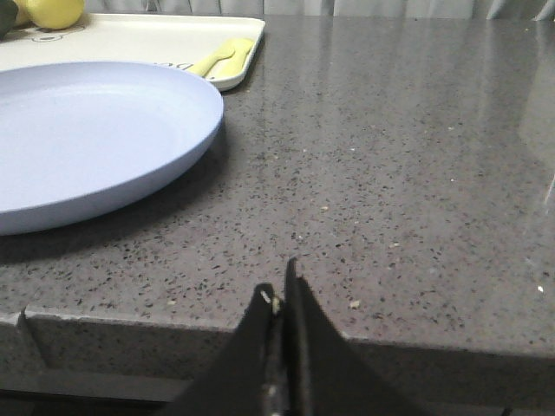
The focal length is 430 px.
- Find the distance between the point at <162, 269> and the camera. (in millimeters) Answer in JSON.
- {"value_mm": 203}
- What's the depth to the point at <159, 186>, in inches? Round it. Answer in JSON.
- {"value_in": 9}
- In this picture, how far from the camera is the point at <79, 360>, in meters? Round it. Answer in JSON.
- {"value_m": 0.19}
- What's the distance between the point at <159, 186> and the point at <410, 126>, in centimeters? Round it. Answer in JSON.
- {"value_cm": 21}
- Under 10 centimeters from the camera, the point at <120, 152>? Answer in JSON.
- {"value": false}
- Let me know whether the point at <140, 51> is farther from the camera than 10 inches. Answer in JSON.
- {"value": true}
